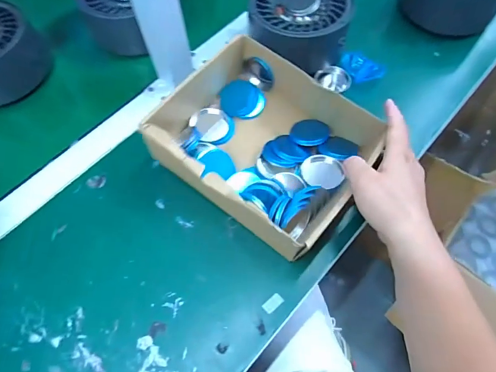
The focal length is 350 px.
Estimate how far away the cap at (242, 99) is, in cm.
43.7
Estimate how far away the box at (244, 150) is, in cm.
39.0
